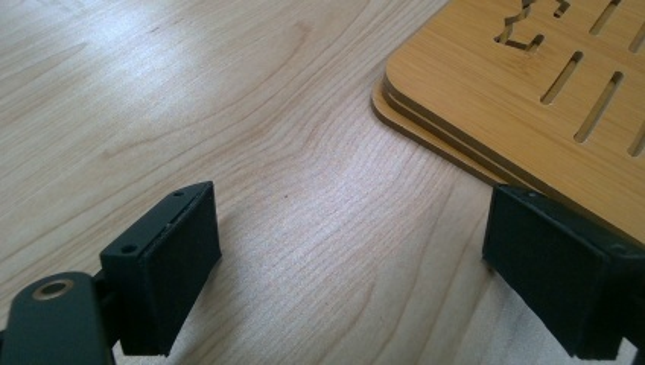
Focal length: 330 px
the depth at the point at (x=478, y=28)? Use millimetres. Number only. 136
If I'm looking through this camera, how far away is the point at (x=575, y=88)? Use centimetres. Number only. 12.2
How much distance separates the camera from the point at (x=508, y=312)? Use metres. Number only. 0.093
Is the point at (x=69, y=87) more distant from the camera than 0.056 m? yes
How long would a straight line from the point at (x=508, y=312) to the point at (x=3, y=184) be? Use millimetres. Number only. 164
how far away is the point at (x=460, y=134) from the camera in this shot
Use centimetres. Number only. 11.3
